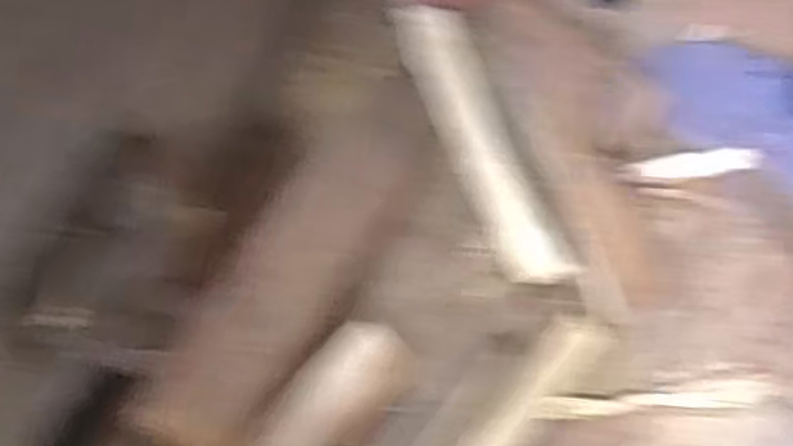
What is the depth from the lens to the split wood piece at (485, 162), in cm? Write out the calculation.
Edge pixels: (417, 6), (547, 286)
Actual span across the view ~ 23.5 cm
Apparent span = sqrt((547 - 417)**2 + (286 - 6)**2) = 309 px
Focal length ~ 890 px
Distance from the camera = focal length * actual span / apparent span = 890 * 23.5 / 309 = 67.7 cm
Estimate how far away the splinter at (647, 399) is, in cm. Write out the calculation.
Edge pixels: (545, 413), (774, 389)
Actual span across the view ~ 16.9 cm
Apparent span = sqrt((774 - 545)**2 + (413 - 389)**2) = 230 px
Distance from the camera = focal length * actual span / apparent span = 890 * 16.9 / 230 = 65.4 cm
